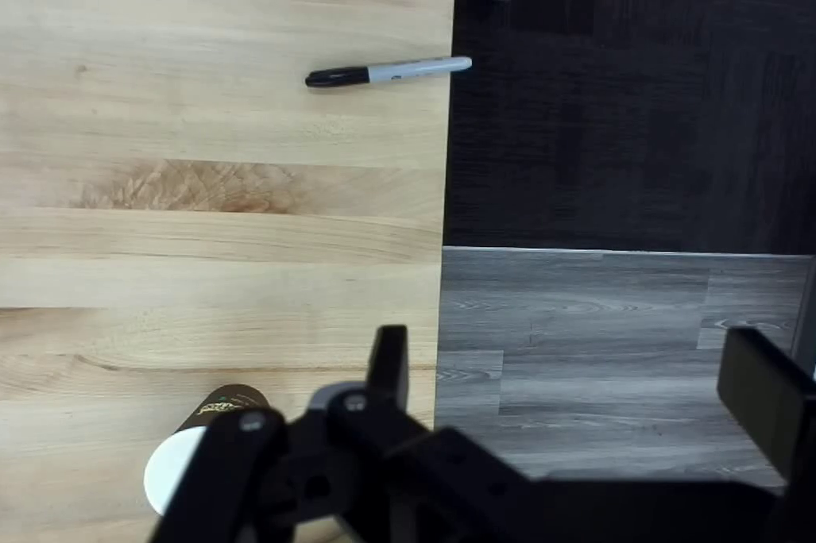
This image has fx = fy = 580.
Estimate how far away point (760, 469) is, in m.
1.802
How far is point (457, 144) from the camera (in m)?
1.394
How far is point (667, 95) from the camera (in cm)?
144.6
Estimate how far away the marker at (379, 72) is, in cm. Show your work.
Physical size ≈ 13.7 cm
Endpoints: (305, 80), (471, 63)
Size in the image = √((471 − 305)² + (80 − 63)²) = 167 px
Distance = focal length × physical size ÷ size in the image = 580 × 13.7 ÷ 167 = 47.6 cm
